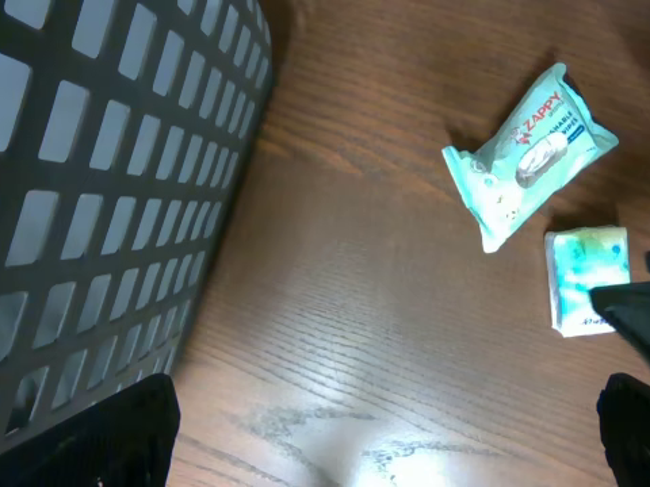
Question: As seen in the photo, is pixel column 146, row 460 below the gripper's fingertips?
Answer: Yes.

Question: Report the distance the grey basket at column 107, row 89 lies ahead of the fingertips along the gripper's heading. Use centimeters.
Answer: In the pointing direction, the distance still to close between the jaws and the grey basket at column 107, row 89 is 9.5 cm.

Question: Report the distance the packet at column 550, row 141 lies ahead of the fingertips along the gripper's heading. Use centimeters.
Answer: In the pointing direction, the distance still to close between the jaws and the packet at column 550, row 141 is 22.8 cm.

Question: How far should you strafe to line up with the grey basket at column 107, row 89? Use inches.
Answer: The left-right offset of the grey basket at column 107, row 89 with respect to the end effector is 3.9 in to the left.

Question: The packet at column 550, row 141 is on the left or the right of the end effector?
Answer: With respect to the fingers, the packet at column 550, row 141 is located on the right.

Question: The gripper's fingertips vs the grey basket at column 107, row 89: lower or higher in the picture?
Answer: In the picture, the gripper's fingertips appear lower than the grey basket at column 107, row 89.

